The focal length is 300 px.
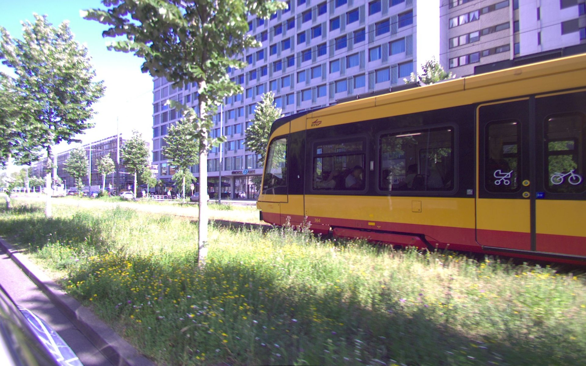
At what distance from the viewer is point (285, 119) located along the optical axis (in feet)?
26.5

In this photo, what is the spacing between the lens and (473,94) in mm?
5255

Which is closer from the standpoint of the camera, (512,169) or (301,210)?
(512,169)

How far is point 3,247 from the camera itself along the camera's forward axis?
280 inches

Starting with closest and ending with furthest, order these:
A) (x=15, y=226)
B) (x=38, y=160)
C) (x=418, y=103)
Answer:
1. (x=418, y=103)
2. (x=15, y=226)
3. (x=38, y=160)

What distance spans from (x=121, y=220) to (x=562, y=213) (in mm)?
11518

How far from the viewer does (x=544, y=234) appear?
4.59 m

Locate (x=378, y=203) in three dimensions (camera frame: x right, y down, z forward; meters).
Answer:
(1.85, 0.43, 6.27)

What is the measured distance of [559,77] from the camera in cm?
454

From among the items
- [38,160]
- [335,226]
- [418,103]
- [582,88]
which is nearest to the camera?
[582,88]

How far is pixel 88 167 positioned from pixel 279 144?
4901 centimetres

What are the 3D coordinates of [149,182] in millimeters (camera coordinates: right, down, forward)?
(-28474, 153, 62208)

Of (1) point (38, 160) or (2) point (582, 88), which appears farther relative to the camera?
(1) point (38, 160)

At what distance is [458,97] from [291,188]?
4.16 meters

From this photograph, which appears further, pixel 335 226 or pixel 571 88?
pixel 335 226

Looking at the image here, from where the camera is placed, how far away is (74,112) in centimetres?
1112

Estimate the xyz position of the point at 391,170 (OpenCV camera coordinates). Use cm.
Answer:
(216, -25, 638)

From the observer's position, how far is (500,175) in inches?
194

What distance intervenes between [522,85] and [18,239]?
37.0 ft

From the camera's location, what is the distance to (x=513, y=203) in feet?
15.8

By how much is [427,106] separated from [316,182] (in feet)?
9.45

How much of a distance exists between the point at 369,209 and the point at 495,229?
2.21 meters

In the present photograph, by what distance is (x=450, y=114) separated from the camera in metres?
5.43
